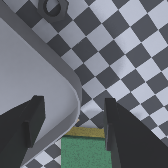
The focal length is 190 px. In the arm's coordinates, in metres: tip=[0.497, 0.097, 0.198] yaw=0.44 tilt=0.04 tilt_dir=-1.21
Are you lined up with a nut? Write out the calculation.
Nut: at (48, 15)
Where the gripper would land: (84, 59)
Gap right in the picture ~ -0.032 m
Gap up in the picture ~ 0.044 m
Picture right, in the arm's axes = (cos(yaw), sin(yaw)) = (cos(0.44), sin(0.44)) = (0.905, 0.426)
Picture up, in the arm's axes = (-sin(yaw), cos(yaw)) = (-0.426, 0.905)
Move = gap right * picture right + gap up * picture up = -0.032 * (0.905, 0.426) + 0.044 * (-0.426, 0.905) = (-0.048, 0.026) m
New position = tip + move = (0.497, 0.097) + (-0.048, 0.026) = (0.449, 0.123) m
Length of the move = sqrt((-0.048)**2 + 0.026**2) = 0.055 m
Lined up (within 0.02 m)? 0.055 >= 0.02, so no
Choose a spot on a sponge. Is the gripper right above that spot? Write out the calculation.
Sponge: at (84, 148)
Where the gripper would land: (84, 59)
Gap right in the picture ~ 0.005 m
Gap up in the picture ~ -0.104 m
Picture right, in the arm's axes = (cos(yaw), sin(yaw)) = (cos(0.44), sin(0.44)) = (0.905, 0.426)
Picture up, in the arm's axes = (-sin(yaw), cos(yaw)) = (-0.426, 0.905)
Move = gap right * picture right + gap up * picture up = 0.005 * (0.905, 0.426) + (-0.104) * (-0.426, 0.905) = (0.049, -0.092) m
New position = tip + move = (0.497, 0.097) + (0.049, -0.092) = (0.546, 0.005) m
Length of the move = sqrt(0.049**2 + (-0.092)**2) = 0.104 m
Lined up (within 0.02 m)? 0.104 >= 0.02, so no
